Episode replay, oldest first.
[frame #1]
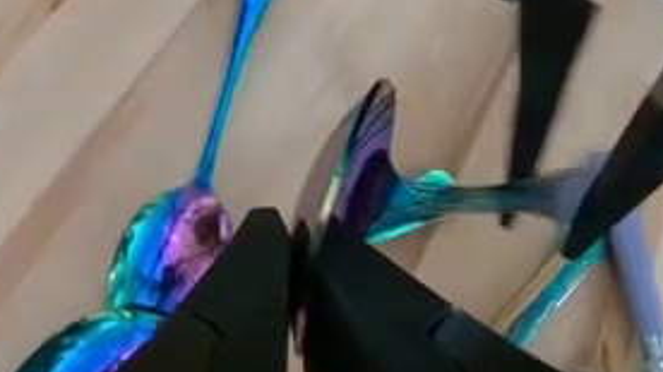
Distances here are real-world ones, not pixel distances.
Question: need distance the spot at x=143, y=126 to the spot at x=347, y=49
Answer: It comes to 10.3 centimeters.

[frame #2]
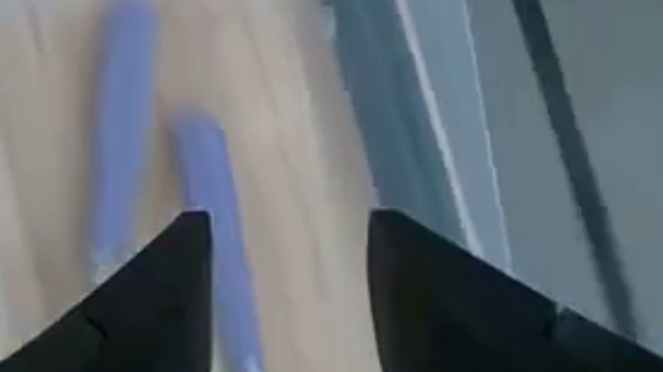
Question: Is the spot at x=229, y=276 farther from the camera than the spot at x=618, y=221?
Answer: No.

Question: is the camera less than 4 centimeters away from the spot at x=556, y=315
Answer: No.

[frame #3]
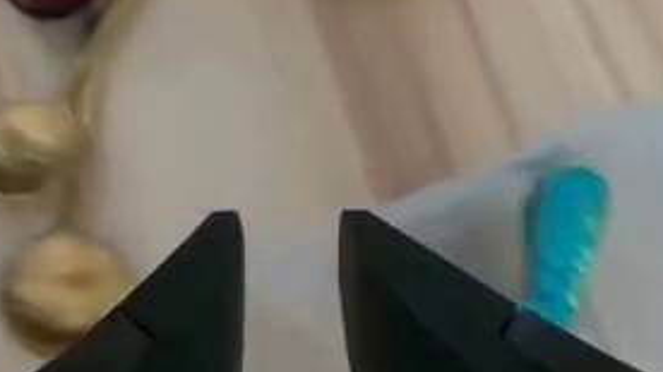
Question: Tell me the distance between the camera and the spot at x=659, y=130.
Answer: I'd say 27.3 centimeters.

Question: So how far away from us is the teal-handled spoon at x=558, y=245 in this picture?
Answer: Roughly 21.6 centimeters.

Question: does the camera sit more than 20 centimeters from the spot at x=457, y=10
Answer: Yes.

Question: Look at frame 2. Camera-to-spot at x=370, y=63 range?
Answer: Roughly 29.0 centimeters from the viewpoint.

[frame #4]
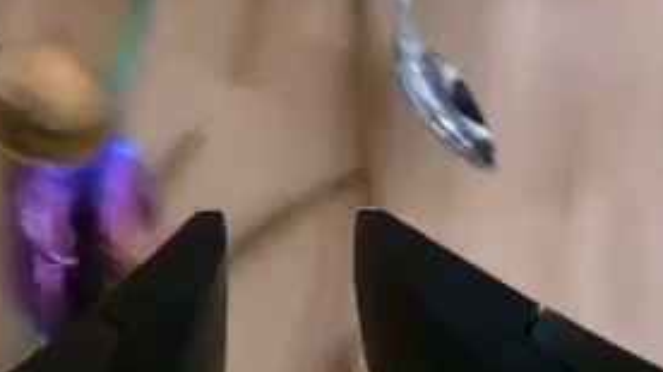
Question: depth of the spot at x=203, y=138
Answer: Looks like 23.8 centimeters.

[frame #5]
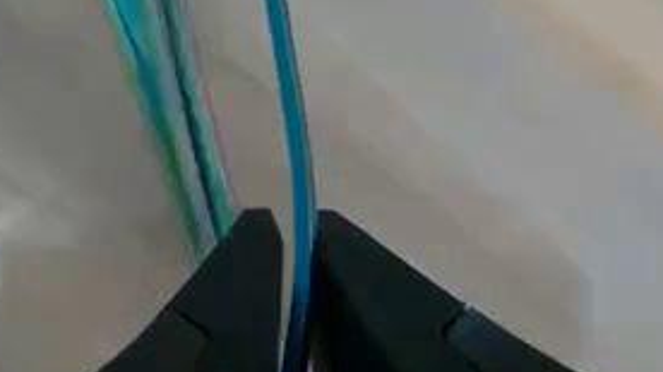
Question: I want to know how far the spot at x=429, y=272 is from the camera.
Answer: It's 20.0 centimeters away.

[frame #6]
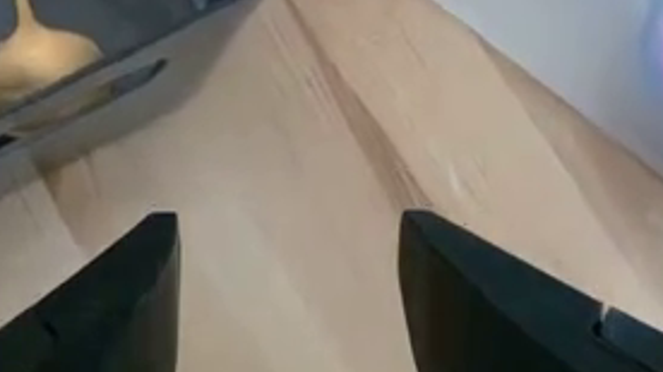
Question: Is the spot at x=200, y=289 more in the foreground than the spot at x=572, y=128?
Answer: Yes.

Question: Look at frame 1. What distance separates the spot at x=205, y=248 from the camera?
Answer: It's 28.3 centimeters away.

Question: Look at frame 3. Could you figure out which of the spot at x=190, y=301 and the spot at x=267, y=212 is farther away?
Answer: The spot at x=267, y=212 is deeper.

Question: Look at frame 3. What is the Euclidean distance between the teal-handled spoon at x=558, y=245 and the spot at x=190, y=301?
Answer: Straight line: 15.7 centimeters.

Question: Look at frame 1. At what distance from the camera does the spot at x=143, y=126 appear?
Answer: The spot at x=143, y=126 sits about 30.8 centimeters away.

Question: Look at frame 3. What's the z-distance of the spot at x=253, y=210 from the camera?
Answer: About 25.0 centimeters.

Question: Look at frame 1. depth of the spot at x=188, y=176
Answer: Maybe 30.7 centimeters.

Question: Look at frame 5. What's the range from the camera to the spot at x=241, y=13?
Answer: The camera is 19.6 centimeters from the spot at x=241, y=13.

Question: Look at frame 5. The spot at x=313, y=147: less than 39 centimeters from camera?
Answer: Yes.

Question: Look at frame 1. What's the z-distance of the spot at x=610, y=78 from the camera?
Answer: Close to 40.1 centimeters.

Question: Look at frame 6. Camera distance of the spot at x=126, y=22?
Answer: About 22.1 centimeters from the camera.

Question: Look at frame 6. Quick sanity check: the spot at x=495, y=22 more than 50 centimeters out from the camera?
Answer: No.

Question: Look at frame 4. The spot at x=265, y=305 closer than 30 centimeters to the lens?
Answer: Yes.

